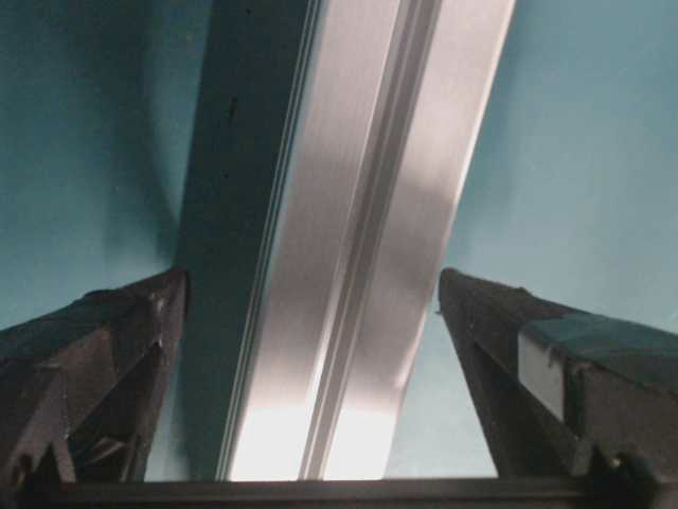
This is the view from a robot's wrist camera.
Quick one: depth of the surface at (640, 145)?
I'd say 17.6cm.

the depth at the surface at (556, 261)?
That's 18.6cm.

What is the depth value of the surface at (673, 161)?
Around 17.7cm.

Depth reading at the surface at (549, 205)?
Approximately 18.1cm.

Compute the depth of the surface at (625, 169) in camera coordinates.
Roughly 17.8cm.

